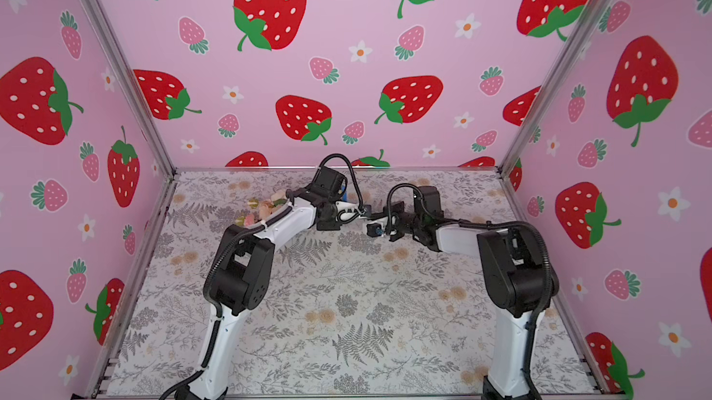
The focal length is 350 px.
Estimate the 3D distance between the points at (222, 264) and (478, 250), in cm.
43.9
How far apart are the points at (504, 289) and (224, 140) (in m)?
0.93
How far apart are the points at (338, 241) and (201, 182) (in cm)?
51.6
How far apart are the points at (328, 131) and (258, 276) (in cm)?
68.5
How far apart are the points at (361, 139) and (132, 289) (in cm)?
83.1
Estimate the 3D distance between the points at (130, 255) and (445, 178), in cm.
103.0
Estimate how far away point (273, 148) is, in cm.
120.4
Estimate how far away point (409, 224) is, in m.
0.90
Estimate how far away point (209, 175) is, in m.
1.22
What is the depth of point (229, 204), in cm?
114.3
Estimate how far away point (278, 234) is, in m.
0.64
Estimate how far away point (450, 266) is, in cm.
99.2
